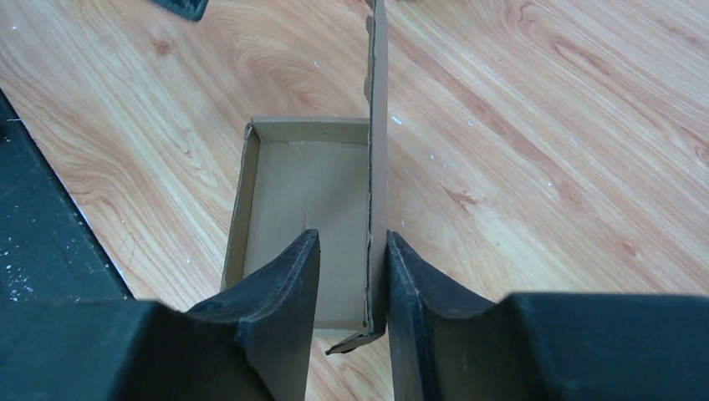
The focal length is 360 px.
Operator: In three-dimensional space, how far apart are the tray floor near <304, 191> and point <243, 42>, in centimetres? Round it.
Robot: 14
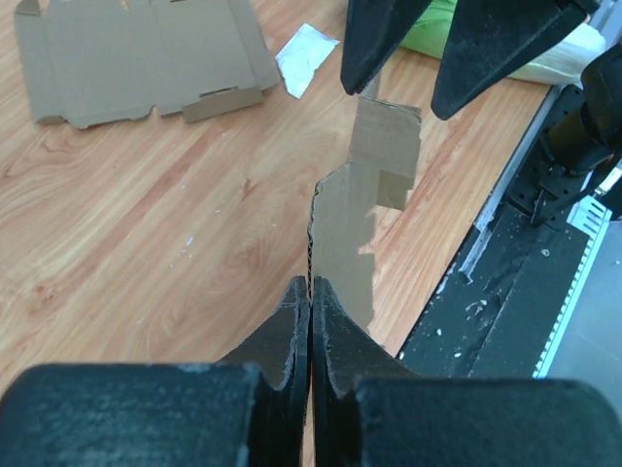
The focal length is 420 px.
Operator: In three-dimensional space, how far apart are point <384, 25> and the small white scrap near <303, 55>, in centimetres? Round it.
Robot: 32
